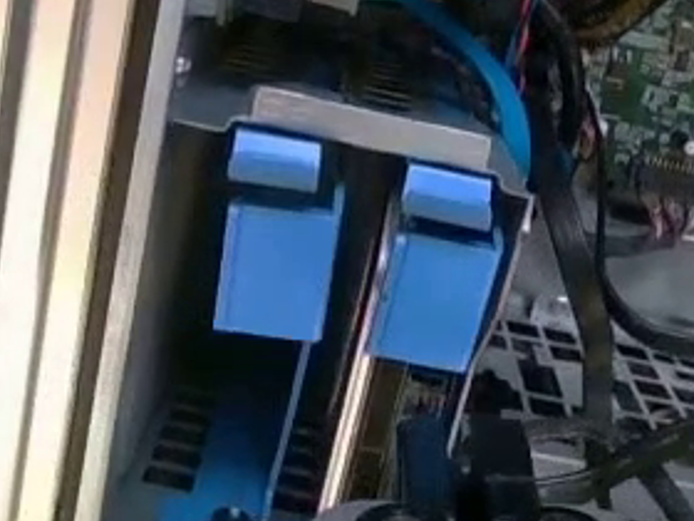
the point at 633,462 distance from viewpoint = 19 cm.
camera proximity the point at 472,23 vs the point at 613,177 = The point at 472,23.
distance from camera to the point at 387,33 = 23 cm.
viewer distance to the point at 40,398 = 38 cm.
